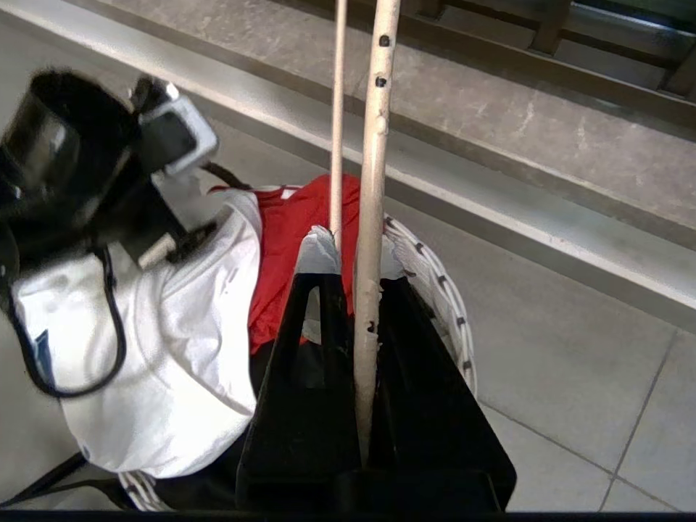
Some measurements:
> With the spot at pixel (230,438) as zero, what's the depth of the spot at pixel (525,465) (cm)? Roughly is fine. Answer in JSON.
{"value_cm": 30}
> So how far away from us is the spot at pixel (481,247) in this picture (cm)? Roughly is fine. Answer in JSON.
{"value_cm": 79}
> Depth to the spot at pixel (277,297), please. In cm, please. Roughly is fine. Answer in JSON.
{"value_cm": 41}
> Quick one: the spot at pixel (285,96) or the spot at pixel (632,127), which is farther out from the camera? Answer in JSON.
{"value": "spot at pixel (285,96)"}
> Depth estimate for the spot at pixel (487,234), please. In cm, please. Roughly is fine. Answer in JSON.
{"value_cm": 77}
